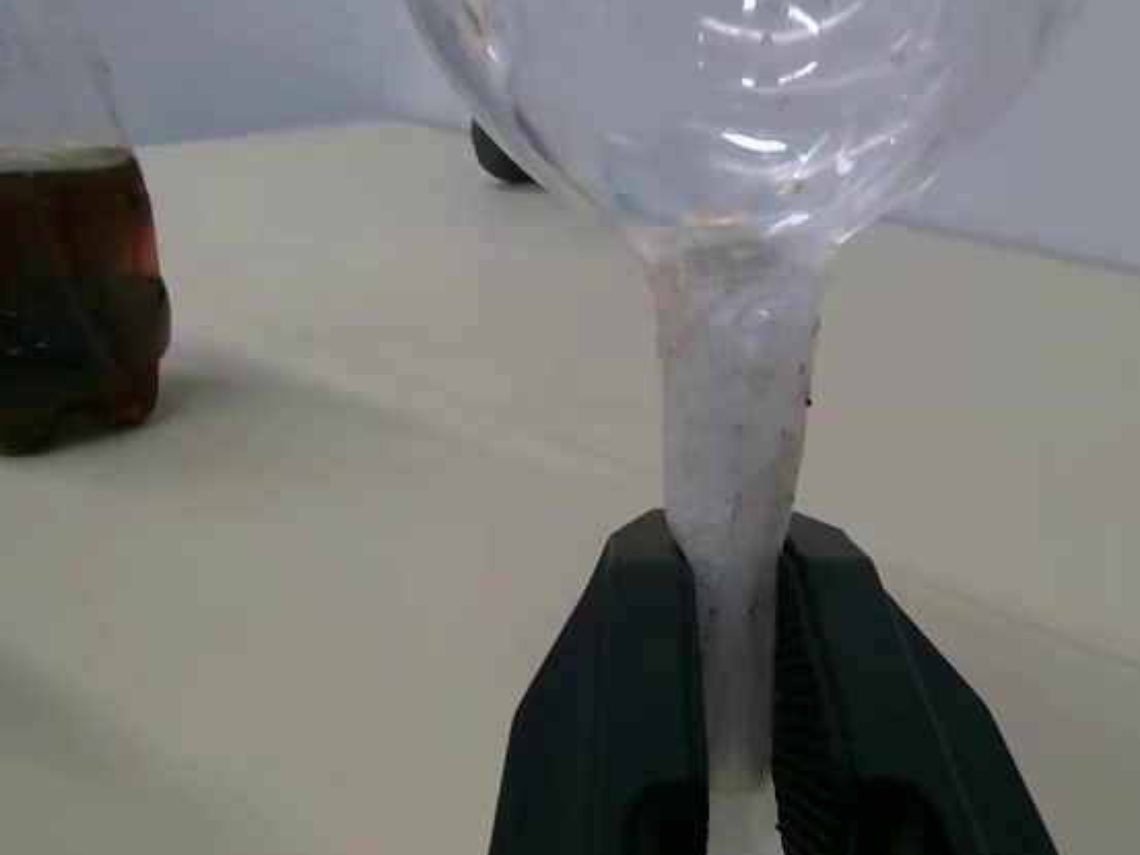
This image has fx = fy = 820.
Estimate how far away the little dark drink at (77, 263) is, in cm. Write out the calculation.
Physical size ≈ 10.9 cm
Edge pixels: (77, 23), (77, 427)
Size in the image = 427 - 23 = 404 px
Depth = focal length × physical size / size in the image = 820 × 10.9 / 404 = 22.1 cm
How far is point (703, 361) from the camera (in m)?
0.075
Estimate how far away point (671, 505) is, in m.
0.080
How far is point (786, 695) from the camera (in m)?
0.074
